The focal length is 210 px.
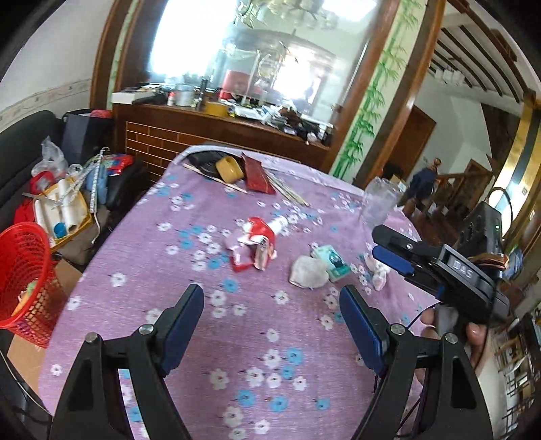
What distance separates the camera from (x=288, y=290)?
1.070 ft

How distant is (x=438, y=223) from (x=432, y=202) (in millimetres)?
397

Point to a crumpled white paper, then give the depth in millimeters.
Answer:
(308, 272), 319 millimeters

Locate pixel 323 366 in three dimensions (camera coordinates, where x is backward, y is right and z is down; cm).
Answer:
(-23.8, 7.4, 18.5)

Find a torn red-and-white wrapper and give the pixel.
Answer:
[255, 242]

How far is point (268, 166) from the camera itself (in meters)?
0.668

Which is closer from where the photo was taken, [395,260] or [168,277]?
[395,260]

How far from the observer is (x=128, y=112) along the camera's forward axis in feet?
2.522

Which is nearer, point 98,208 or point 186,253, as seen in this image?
point 186,253

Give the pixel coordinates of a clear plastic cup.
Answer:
(382, 203)

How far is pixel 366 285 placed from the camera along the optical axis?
1.291ft

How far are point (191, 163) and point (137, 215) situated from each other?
9.65 inches

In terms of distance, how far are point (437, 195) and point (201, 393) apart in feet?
12.335

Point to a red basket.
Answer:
(24, 274)

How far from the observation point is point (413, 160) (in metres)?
3.869

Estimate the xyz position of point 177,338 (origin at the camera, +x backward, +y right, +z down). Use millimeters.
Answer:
(-74, -39, 45)

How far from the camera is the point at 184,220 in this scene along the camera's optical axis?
14.46 inches

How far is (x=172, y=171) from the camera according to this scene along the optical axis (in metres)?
0.483

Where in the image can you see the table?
(142, 237)

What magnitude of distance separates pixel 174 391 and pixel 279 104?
1107mm

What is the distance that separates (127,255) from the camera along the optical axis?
0.875 ft

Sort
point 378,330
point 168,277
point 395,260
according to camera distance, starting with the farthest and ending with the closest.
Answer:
1. point 168,277
2. point 395,260
3. point 378,330

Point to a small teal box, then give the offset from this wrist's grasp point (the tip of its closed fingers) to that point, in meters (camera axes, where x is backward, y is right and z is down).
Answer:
(333, 262), offset (-0.256, 0.123, 0.023)
